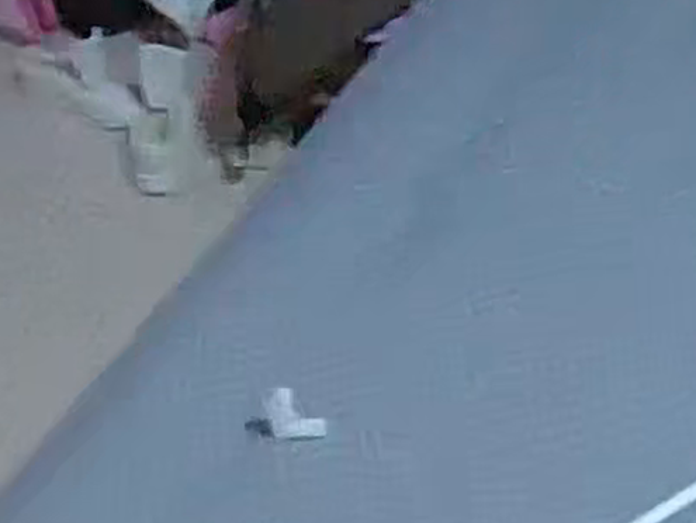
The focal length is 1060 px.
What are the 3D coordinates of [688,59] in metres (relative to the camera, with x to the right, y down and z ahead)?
(0.462, -0.274, 1.456)

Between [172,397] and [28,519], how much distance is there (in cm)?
18.8

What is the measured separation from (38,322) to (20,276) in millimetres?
106

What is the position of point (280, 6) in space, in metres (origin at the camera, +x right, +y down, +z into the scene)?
(-0.121, -0.456, 1.897)

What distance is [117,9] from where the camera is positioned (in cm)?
222.2

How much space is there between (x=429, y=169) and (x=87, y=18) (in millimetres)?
1103

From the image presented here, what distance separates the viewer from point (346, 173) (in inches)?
56.25

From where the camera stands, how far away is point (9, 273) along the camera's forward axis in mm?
2124

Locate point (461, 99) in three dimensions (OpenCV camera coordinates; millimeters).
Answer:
(162, -233, 1526)

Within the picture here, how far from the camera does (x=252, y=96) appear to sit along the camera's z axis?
1.931m

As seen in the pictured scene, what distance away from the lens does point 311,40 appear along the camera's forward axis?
189.2 centimetres

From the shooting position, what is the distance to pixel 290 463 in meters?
1.041

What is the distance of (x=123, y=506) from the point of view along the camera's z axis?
1.018 m

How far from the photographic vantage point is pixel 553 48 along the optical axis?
1.549 metres

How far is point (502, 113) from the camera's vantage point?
1480 millimetres

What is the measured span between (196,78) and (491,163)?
0.922 m
